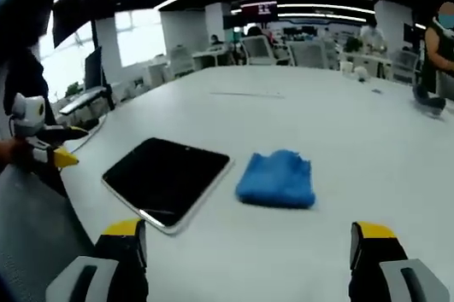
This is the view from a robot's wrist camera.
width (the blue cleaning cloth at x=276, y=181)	9 centimeters.
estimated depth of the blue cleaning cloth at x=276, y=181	22 centimeters.
